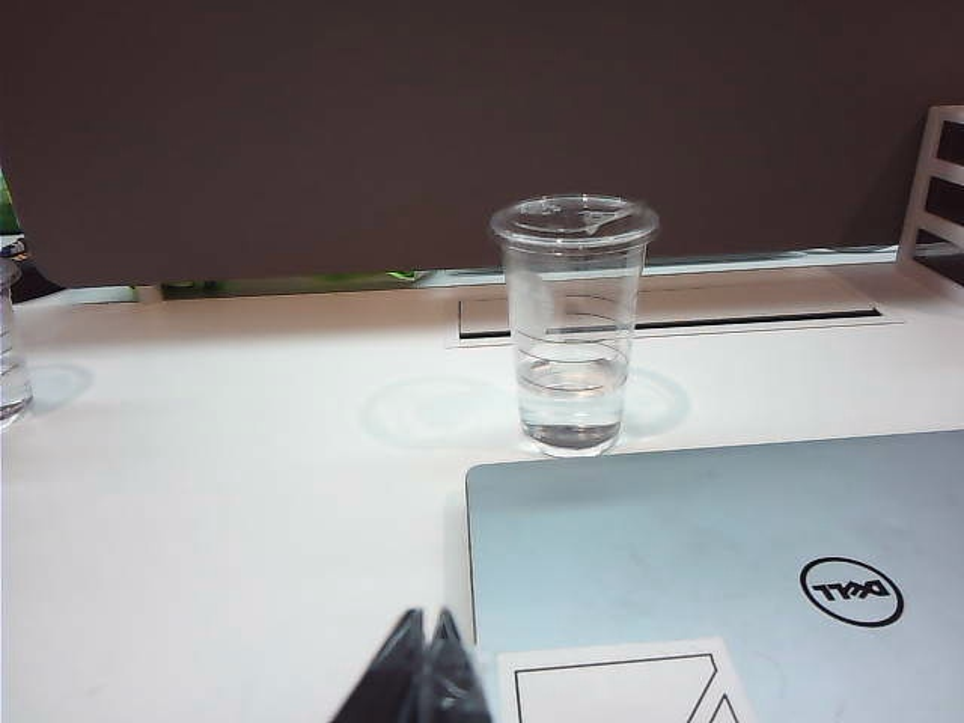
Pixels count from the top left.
To line up with the cup at pixel x=573, y=323, the gripper must shift right.
The fingertips would draw level with the cup at pixel x=573, y=323 after a forward move of 276 millimetres.
